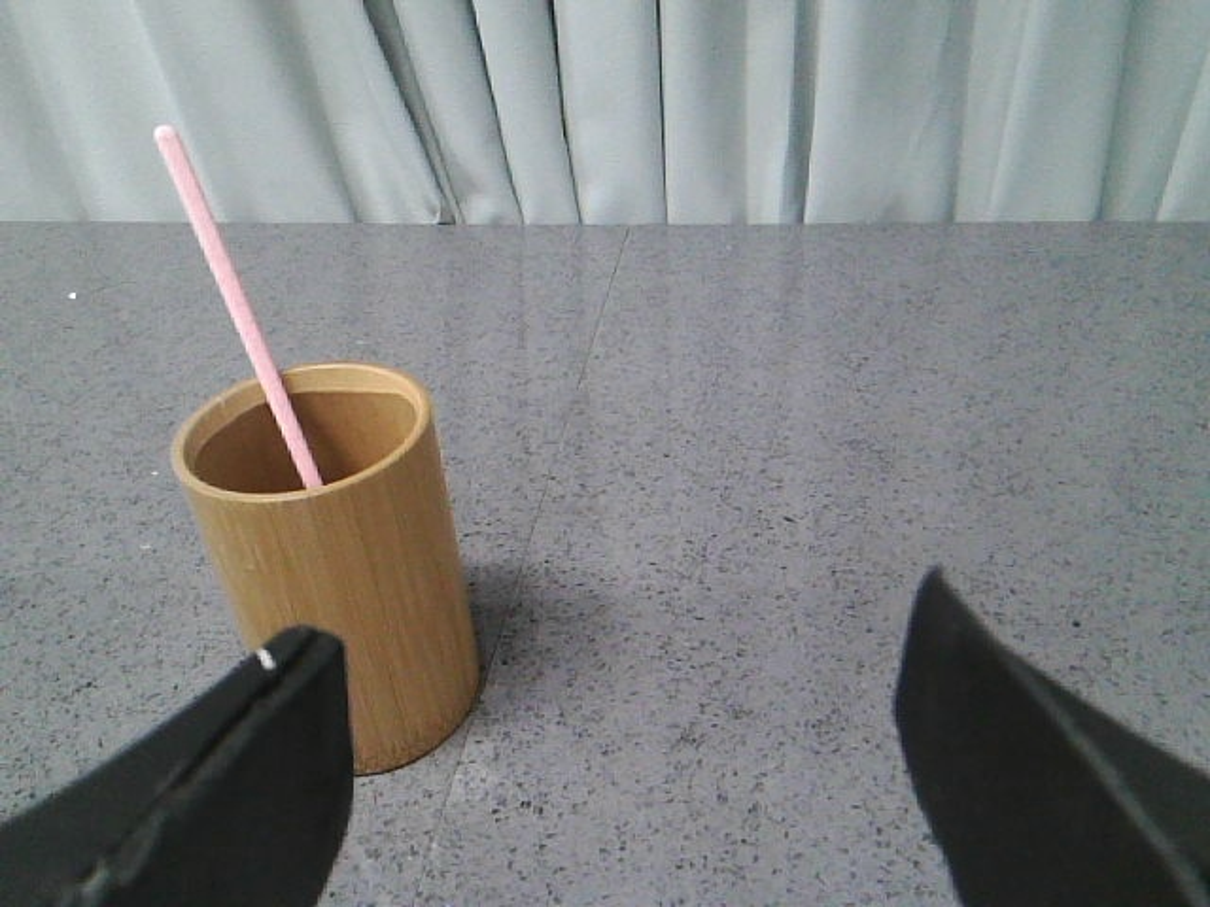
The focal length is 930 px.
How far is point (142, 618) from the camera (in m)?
0.419
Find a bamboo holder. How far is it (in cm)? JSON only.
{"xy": [341, 558], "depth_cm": 28.9}
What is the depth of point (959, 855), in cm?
9.9
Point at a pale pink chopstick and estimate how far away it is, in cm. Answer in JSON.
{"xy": [242, 312], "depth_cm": 32.1}
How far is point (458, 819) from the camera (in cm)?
32.8
